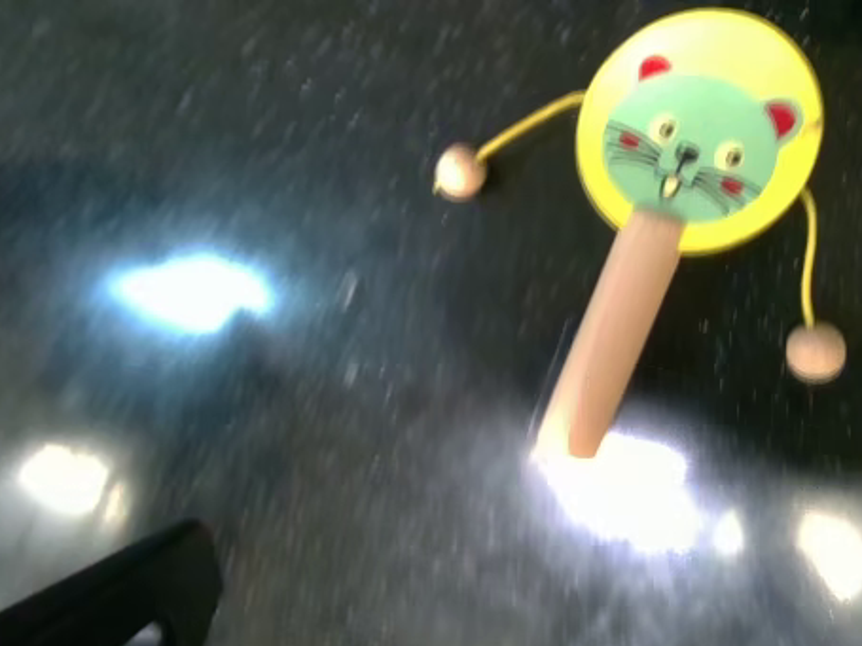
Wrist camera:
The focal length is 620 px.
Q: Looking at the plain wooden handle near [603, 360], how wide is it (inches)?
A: 0.6 in
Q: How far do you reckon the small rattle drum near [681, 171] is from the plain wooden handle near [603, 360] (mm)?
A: 44 mm
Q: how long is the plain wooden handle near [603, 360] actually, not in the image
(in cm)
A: 5.7 cm
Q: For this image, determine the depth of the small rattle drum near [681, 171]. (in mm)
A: 131 mm
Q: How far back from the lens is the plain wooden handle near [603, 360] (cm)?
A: 13.8 cm
